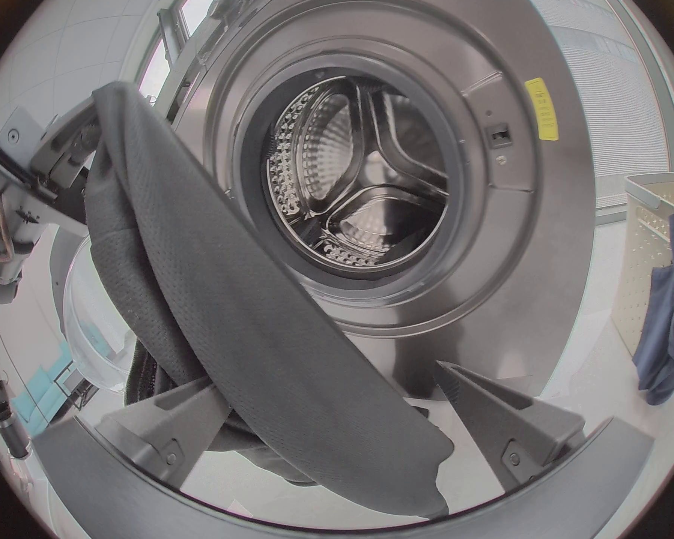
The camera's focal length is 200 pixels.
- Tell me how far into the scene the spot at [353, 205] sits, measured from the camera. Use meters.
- 0.517 meters
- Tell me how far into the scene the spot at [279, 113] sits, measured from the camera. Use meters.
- 0.228 meters
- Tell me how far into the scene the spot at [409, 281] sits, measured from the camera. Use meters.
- 0.229 meters
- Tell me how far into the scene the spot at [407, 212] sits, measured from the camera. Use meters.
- 0.466 meters
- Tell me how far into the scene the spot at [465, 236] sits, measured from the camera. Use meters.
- 0.175 meters
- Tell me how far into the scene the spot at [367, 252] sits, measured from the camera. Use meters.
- 0.561 meters
